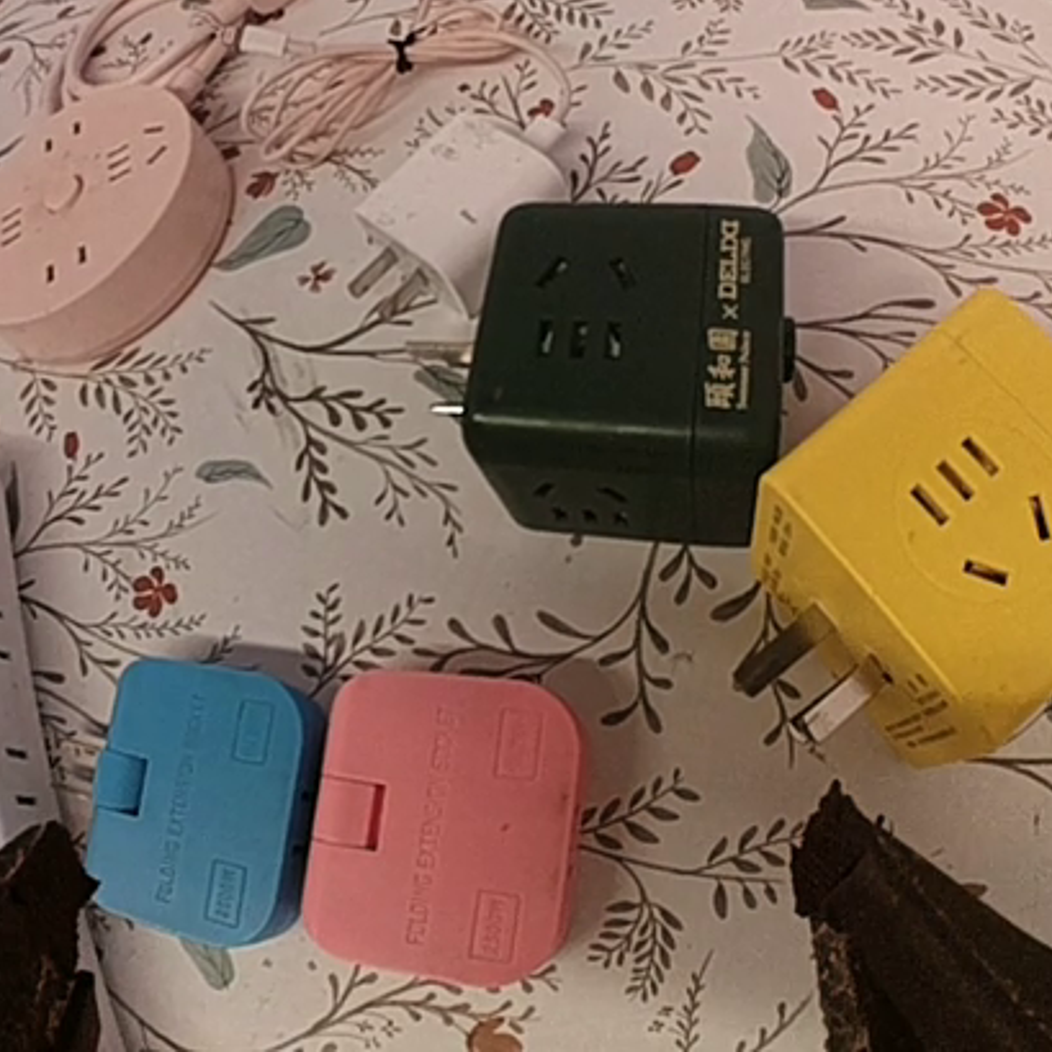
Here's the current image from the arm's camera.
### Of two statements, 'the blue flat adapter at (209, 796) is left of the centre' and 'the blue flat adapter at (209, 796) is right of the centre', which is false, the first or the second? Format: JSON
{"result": "the second"}

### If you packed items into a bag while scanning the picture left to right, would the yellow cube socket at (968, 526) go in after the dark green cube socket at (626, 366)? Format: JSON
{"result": "yes"}

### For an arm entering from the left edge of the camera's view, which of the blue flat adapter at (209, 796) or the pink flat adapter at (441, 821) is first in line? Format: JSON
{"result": "the blue flat adapter"}

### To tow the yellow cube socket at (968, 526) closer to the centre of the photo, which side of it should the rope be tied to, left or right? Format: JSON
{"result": "left"}

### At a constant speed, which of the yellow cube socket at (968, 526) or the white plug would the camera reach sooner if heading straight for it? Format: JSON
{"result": "the yellow cube socket"}

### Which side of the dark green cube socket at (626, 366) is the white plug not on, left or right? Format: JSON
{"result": "right"}

